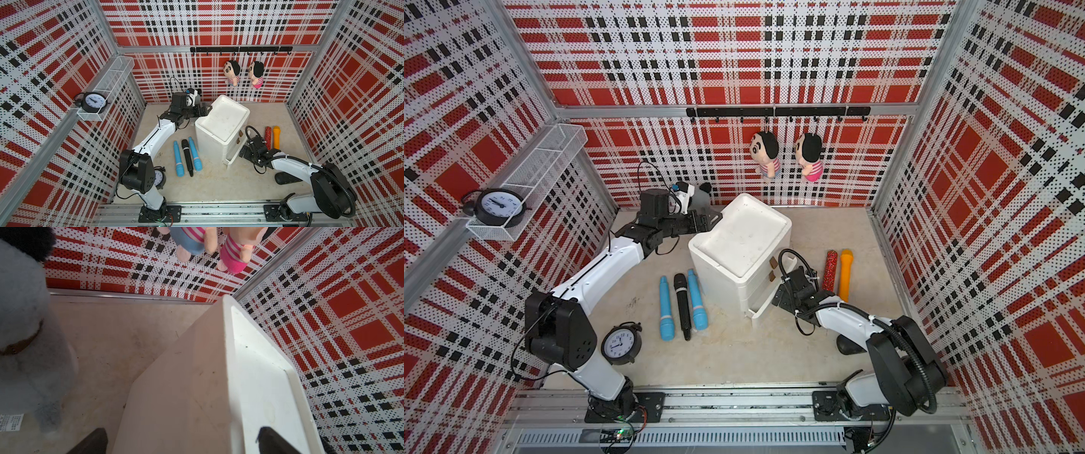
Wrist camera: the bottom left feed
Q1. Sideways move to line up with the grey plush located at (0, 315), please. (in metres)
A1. left: 0.16

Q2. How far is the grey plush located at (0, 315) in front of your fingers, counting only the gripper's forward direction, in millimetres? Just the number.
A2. 72

